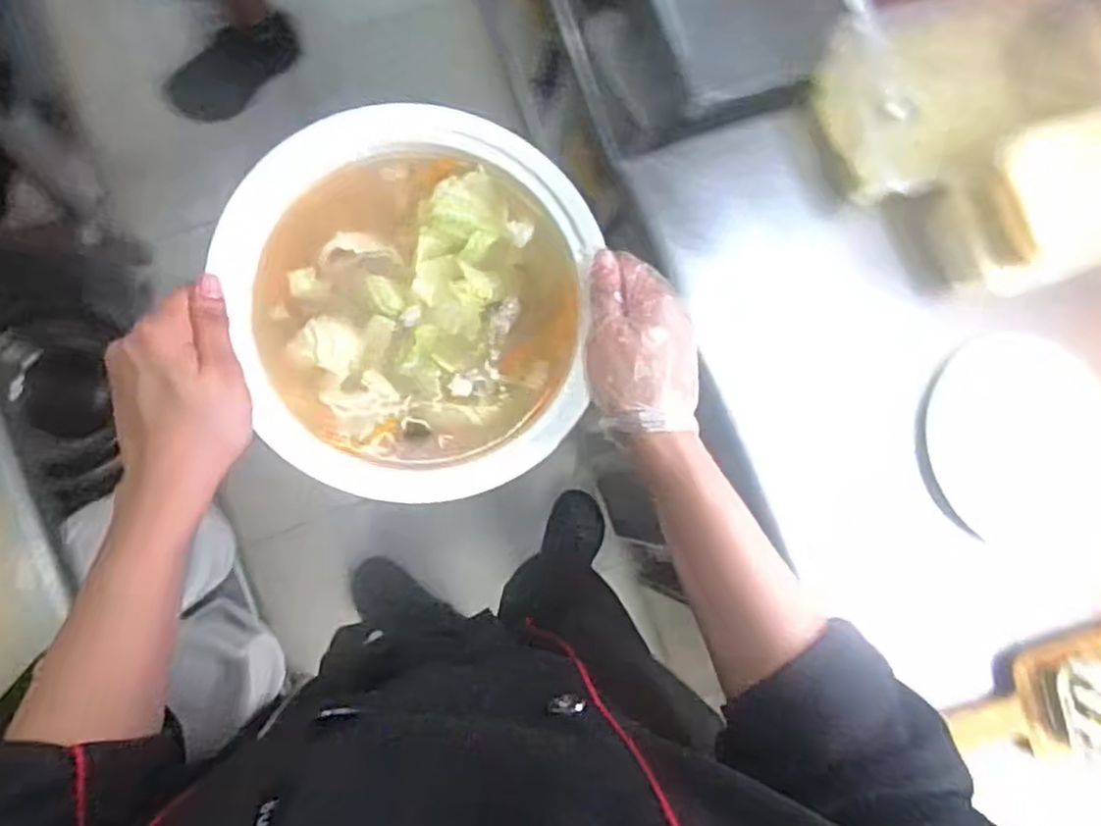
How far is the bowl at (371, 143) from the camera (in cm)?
43.7
